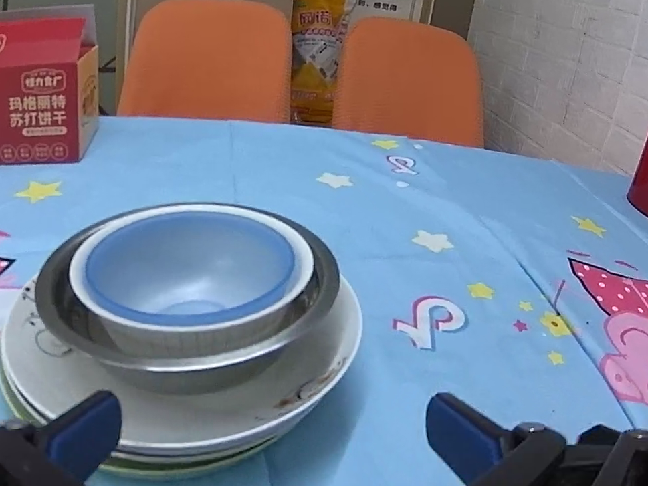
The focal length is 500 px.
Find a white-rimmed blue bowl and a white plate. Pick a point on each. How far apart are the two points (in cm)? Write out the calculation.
White-rimmed blue bowl: at (182, 280), depth ≈ 27.9 cm
White plate: at (45, 370), depth ≈ 20.8 cm
Difference in the image plane ≈ 6.7 cm
Depth difference = 27.9 − 20.8 = 7.1 cm
Total distance = √(difference in the image plane² + depth difference²) = √(6.7² + 7.1²) = 9.8 cm
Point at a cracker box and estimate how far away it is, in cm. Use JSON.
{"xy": [4, 89], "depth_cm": 42.7}
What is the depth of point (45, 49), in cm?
42.6
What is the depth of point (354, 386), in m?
0.273
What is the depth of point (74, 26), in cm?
43.7
